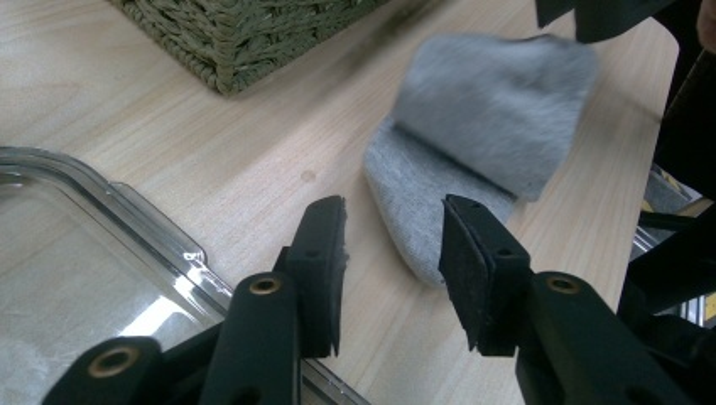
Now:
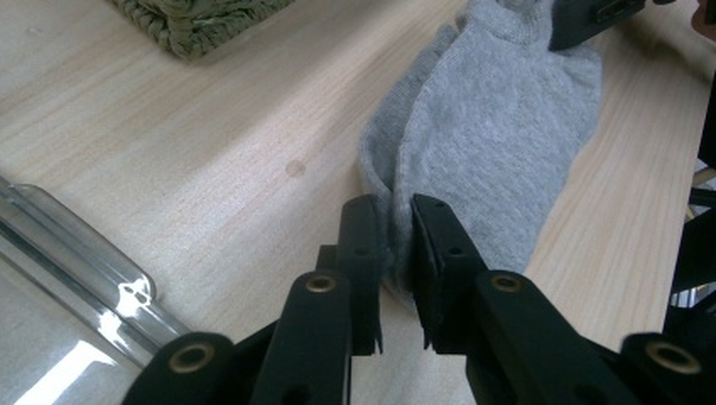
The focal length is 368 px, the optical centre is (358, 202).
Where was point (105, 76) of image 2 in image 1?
[168, 108]
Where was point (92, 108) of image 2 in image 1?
[159, 130]
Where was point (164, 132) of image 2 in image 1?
[210, 148]
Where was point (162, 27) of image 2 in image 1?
[212, 72]
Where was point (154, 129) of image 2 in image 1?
[203, 145]
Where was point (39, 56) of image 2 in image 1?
[124, 94]
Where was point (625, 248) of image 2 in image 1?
[583, 246]
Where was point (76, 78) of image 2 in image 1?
[148, 109]
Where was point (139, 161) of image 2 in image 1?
[192, 168]
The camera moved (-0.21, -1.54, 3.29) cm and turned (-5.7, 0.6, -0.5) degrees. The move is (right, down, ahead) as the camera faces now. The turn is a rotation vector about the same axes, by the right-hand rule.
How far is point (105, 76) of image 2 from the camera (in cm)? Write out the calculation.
Same point in image 1: (168, 108)
Lens distortion: small
With the camera's turn undone = (168, 108) rotated by (5.7, -0.6, 0.5) degrees = (158, 65)
Shift in x = 158 - 105 = 53 px
Pixels from centre = 158 - 358 = -200 px
Depth = (focal length * move right - pixels from centre * move ahead) / shift = (368 * (-0.21) - (-200) * 3.29) / 53 = (-77.28 - (-658)) / 53 = 580.72 / 53 = 11.0 cm
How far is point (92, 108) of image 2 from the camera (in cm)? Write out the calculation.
Same point in image 1: (159, 130)
Lens distortion: small
With the camera's turn undone = (159, 130) rotated by (5.7, -0.6, 0.5) degrees = (150, 89)
Shift in x = 150 - 92 = 58 px
Pixels from centre = 150 - 358 = -208 px
Depth = (focal length * move right - pixels from centre * move ahead) / shift = (368 * (-0.21) - (-208) * 3.29) / 58 = (-77.28 - (-684.32)) / 58 = 607.04 / 58 = 10.5 cm
